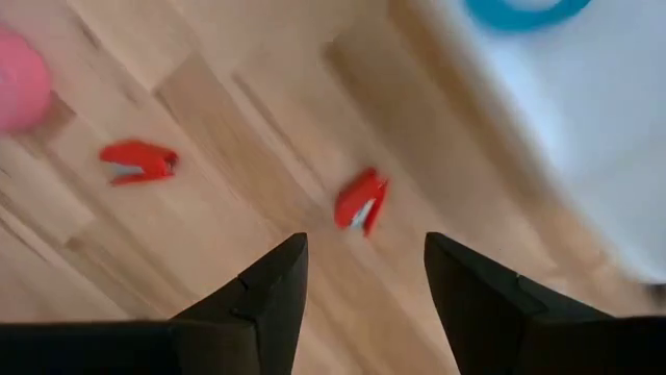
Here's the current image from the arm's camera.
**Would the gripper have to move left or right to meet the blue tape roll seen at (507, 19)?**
right

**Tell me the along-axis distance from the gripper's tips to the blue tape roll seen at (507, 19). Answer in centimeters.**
~10.2 cm

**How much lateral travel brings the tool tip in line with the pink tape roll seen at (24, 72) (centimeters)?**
17.9 cm to the left

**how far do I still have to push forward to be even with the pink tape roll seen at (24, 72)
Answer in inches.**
~3.6 in

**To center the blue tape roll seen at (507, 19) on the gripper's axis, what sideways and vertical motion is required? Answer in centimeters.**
8.0 cm to the right; 7.8 cm up

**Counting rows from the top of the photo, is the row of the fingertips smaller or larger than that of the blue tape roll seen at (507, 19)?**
larger

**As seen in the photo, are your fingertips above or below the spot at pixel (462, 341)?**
above

